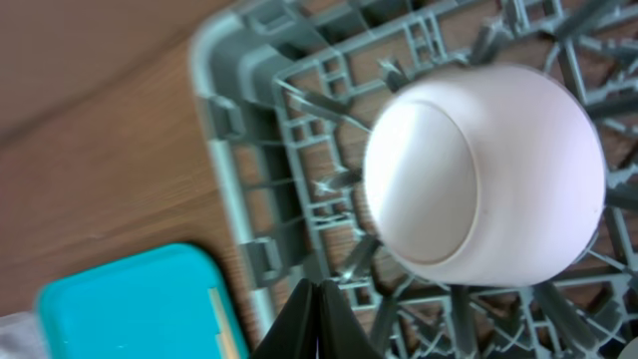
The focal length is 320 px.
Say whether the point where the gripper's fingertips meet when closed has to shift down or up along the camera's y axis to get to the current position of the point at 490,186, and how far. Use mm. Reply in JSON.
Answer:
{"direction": "up", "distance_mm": 31}

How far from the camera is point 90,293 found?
1.311 ft

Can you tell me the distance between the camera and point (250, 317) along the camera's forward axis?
1.051ft

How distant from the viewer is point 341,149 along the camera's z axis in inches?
10.59

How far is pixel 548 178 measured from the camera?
0.13 metres

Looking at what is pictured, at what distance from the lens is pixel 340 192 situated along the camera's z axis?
0.27 metres

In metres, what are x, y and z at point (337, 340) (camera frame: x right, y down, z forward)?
(0.004, 0.030, 0.060)

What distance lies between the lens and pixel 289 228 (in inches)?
9.65

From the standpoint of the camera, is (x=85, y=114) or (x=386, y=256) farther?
(x=85, y=114)

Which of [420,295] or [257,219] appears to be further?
[420,295]

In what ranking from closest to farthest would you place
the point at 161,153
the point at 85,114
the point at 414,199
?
the point at 414,199 < the point at 161,153 < the point at 85,114

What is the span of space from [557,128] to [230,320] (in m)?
0.31

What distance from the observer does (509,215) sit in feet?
0.44

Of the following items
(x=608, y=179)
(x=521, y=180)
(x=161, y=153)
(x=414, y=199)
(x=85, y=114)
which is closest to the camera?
(x=521, y=180)

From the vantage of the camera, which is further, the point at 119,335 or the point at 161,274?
the point at 119,335

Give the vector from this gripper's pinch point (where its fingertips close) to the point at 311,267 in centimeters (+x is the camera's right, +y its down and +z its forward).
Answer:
(-0.4, 3.5, 15.8)

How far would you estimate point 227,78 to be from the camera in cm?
21.8

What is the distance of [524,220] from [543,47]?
14.7 cm

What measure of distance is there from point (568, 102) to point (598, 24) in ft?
0.35

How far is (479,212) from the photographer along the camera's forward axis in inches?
5.28

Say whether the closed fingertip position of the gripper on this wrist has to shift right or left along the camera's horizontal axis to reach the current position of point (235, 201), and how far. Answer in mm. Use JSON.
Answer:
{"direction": "left", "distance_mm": 49}

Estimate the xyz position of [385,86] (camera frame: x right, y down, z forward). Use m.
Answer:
(0.054, -0.072, 0.252)

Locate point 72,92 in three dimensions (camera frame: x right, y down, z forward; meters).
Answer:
(-0.275, -0.097, 0.361)

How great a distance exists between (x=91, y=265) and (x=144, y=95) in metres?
0.23

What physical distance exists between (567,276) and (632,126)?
10.2cm

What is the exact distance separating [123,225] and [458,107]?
38.2 centimetres

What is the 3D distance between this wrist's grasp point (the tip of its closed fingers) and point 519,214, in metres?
0.09
